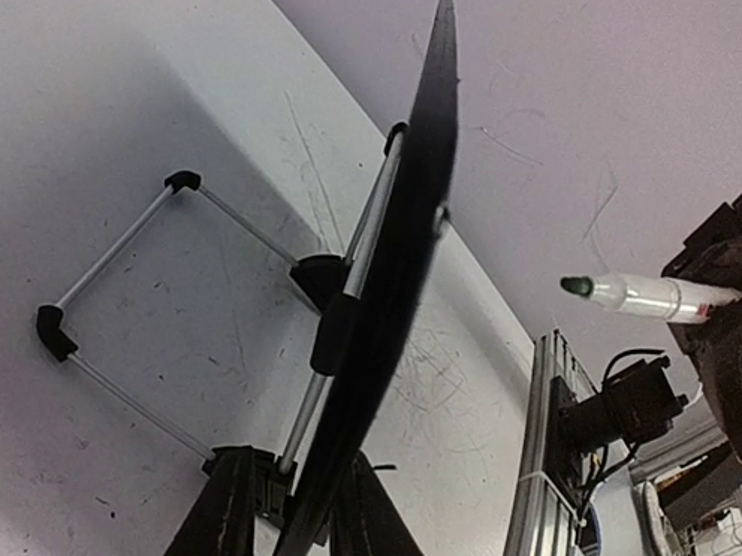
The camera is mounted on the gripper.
the marker left-right offset from the fingertips: Right by 2.9 in
Wrist-cam up/down from the gripper's centerline toward the marker: Up
